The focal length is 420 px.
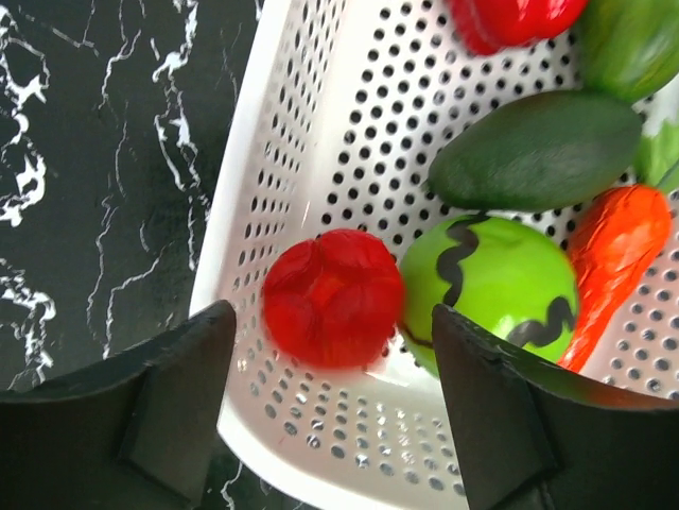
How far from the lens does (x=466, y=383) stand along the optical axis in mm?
111

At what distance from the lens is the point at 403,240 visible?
0.779 feet

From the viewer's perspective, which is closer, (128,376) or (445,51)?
(128,376)

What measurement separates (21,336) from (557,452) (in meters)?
0.284

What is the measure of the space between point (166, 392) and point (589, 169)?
195 millimetres

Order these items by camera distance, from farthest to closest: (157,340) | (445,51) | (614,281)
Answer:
(445,51)
(614,281)
(157,340)

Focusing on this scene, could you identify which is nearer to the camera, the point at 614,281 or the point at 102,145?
the point at 614,281

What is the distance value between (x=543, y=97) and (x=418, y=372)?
0.158m

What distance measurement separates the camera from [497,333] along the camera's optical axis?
159 millimetres

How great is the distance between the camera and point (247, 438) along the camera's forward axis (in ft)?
0.522

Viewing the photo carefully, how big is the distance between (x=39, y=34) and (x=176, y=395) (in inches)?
9.78

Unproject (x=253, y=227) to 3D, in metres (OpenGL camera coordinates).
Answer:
(-0.038, 0.013, -0.178)

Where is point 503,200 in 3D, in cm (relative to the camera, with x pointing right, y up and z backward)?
(7.7, 2.8, -19.5)

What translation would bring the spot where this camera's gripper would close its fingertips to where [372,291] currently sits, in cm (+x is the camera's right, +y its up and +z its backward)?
(1.5, 0.6, -1.9)

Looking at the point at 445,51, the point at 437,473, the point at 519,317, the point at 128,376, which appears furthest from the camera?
the point at 445,51

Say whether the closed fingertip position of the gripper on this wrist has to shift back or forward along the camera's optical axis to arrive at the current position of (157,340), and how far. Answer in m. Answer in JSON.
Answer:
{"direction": "back", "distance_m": 0.047}

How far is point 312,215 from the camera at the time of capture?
0.234 m

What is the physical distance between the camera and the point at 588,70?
20.8 centimetres

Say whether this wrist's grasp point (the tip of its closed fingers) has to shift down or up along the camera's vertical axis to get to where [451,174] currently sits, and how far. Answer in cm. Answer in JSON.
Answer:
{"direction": "up", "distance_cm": 5.9}

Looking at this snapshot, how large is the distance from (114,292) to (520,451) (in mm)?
234

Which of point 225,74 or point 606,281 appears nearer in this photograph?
point 606,281

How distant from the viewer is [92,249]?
239 millimetres

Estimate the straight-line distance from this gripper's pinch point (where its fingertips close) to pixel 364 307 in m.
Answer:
0.021

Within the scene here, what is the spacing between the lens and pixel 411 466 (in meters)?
0.185

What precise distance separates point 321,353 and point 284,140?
0.096 metres

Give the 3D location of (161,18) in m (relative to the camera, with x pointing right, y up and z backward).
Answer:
(-0.102, 0.137, -0.233)

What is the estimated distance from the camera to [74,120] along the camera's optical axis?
235 millimetres
